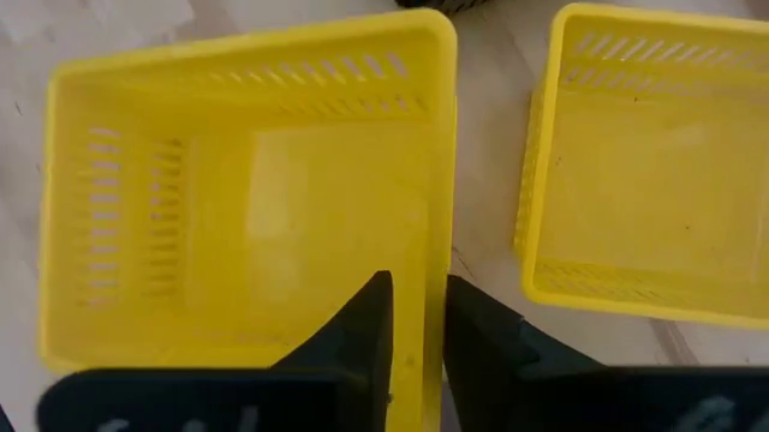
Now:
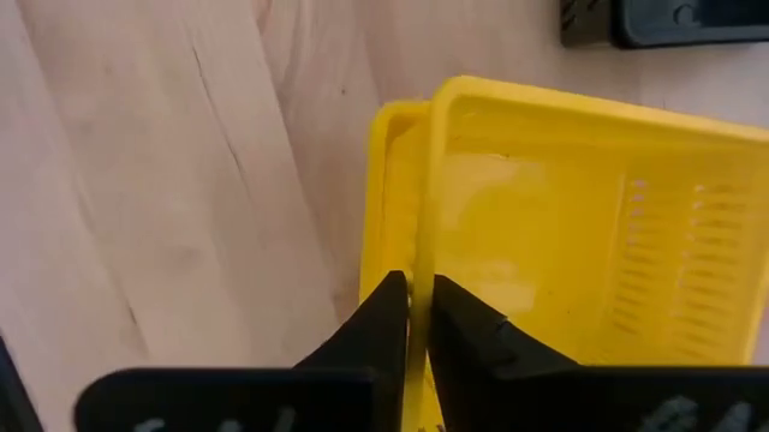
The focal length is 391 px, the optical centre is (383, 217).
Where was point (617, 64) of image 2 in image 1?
[481, 26]
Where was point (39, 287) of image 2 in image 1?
[27, 366]
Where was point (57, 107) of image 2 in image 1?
[15, 215]
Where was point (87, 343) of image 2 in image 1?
hidden
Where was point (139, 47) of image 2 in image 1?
hidden
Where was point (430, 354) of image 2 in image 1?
on the gripper
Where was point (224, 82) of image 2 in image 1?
hidden
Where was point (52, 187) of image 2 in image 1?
[23, 280]
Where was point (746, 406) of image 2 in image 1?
on the gripper
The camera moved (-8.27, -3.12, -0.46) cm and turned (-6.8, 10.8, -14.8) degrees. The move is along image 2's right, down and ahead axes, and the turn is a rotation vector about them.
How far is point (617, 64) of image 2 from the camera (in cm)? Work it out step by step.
In image 1: (481, 26)
Lens distortion: small
Without the rotation = (481, 26) rotated by (6.8, -10.8, 14.8) degrees = (462, -2)
Shift in x = 462 - 617 = -155 px
Pixels from centre = 462 - 383 = 79 px
Depth = (focal length * move right - pixels from centre * move ahead) / shift = (391 * (-8.27) - 79 * (-0.46)) / (-155) = (-3233.57 - (-36.34)) / (-155) = -3197.23 / (-155) = 20.6 cm
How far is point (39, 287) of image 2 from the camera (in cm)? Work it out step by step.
In image 1: (27, 366)
Lens distortion: small
Without the rotation = (27, 366) rotated by (6.8, -10.8, 14.8) degrees = (-153, 219)
Shift in x = -153 - 39 = -192 px
Pixels from centre = -153 - 383 = -536 px
Depth = (focal length * move right - pixels from centre * move ahead) / shift = (391 * (-8.27) - (-536) * (-0.46)) / (-192) = (-3233.57 - 246.56) / (-192) = -3480.13 / (-192) = 18.1 cm
